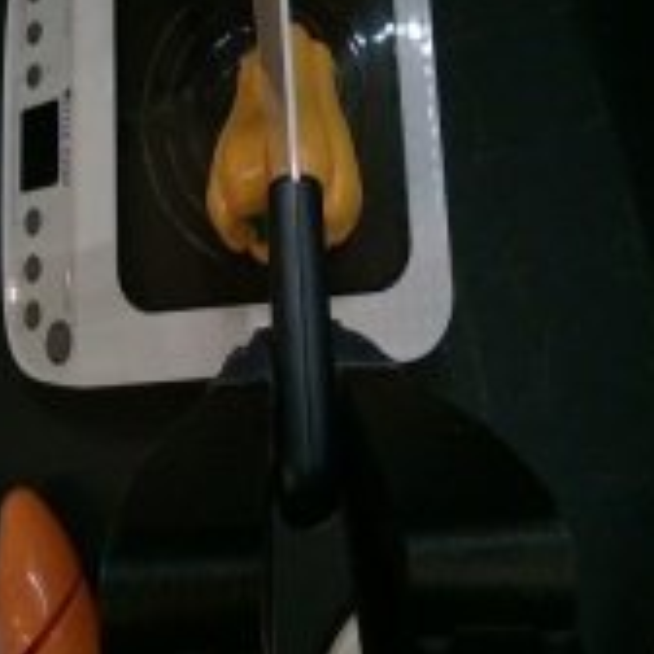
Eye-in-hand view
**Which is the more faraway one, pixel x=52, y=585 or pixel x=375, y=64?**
Pixel x=375, y=64

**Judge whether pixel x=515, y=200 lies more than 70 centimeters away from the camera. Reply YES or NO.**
NO

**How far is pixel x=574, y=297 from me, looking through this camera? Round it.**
28 centimeters

